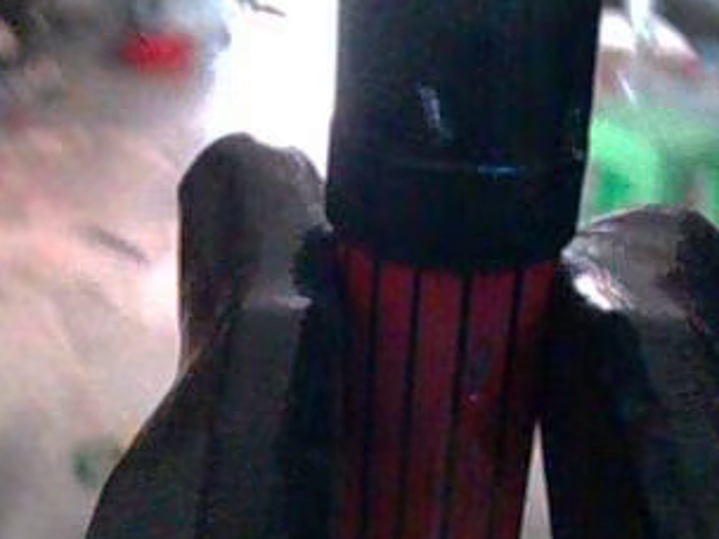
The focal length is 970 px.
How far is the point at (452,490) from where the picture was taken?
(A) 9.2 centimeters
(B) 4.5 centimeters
(A)
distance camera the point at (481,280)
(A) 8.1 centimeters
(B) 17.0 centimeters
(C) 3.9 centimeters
(A)
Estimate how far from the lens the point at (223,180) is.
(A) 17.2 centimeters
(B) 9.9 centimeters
(B)
